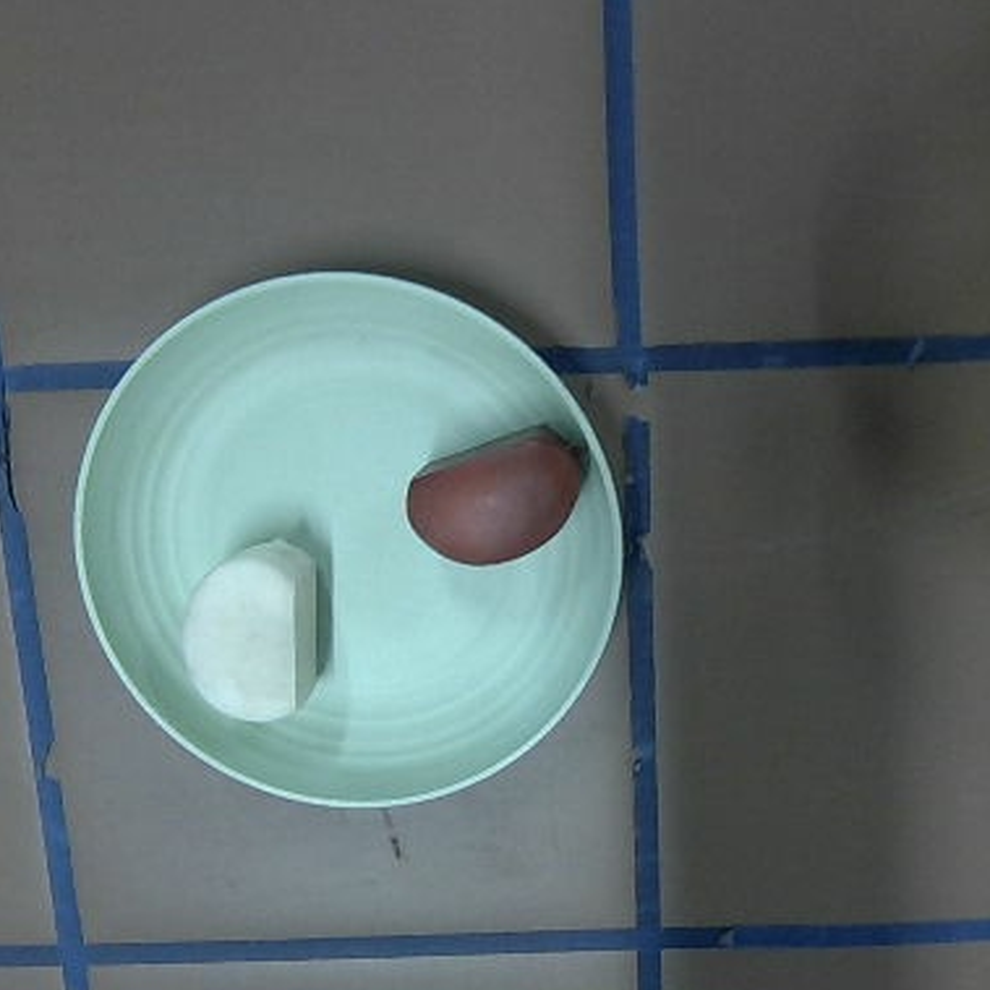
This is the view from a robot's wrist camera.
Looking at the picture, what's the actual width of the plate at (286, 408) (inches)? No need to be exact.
8 in
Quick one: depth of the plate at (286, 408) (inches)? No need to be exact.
18 in
